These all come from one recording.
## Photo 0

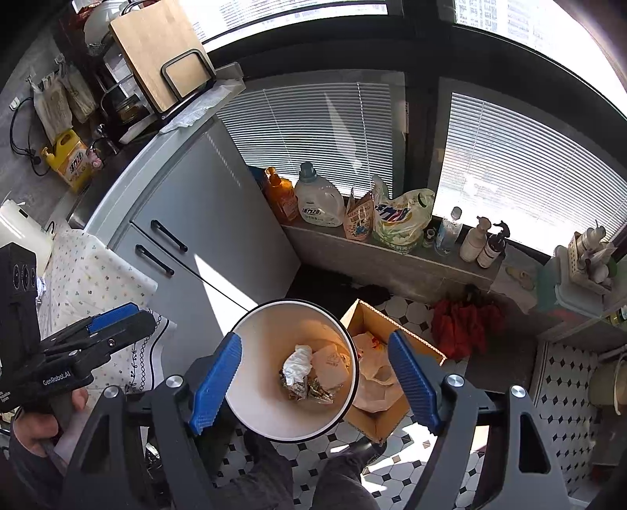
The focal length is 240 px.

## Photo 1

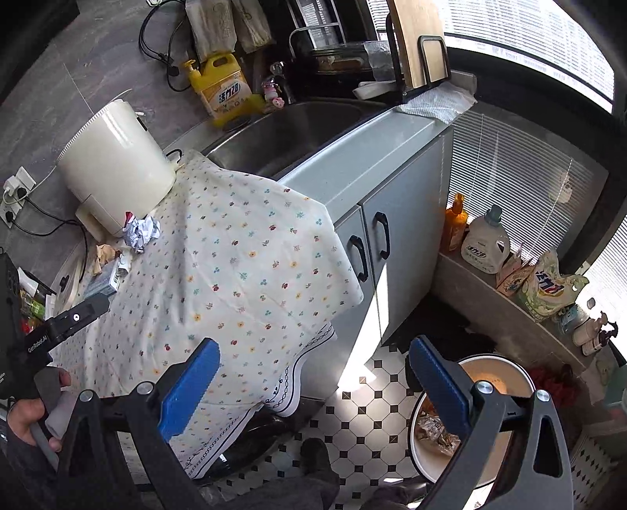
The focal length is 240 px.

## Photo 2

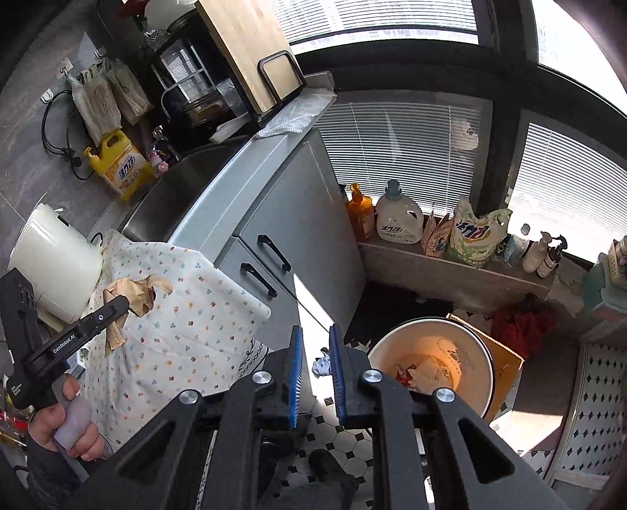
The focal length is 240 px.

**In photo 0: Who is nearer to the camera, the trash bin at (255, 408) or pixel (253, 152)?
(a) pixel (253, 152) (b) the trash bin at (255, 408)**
b

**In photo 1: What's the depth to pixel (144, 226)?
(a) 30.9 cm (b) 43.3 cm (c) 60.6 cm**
a

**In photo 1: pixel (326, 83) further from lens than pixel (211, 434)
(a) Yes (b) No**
a

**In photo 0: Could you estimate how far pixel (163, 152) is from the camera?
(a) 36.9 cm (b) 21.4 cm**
a

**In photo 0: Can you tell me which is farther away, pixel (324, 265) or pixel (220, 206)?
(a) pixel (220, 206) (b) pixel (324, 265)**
b

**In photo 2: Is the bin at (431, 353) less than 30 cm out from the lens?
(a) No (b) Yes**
a

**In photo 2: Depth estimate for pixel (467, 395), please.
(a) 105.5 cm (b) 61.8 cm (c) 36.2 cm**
c

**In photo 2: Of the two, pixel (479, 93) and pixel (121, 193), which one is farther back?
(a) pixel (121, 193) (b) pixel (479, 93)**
a

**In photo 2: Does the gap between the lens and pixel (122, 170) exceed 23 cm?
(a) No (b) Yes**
b

